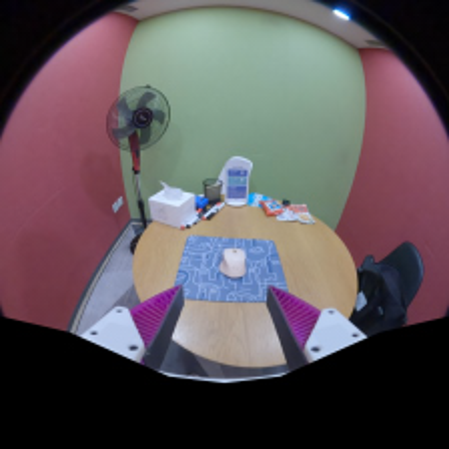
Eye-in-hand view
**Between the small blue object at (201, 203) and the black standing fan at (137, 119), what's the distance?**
0.677m

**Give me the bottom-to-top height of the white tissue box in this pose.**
0.094m

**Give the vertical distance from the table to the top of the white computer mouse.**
0.044m

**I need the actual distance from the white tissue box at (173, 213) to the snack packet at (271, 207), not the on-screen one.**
0.423m

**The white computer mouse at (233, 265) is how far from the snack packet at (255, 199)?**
0.501m

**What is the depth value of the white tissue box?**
0.607m

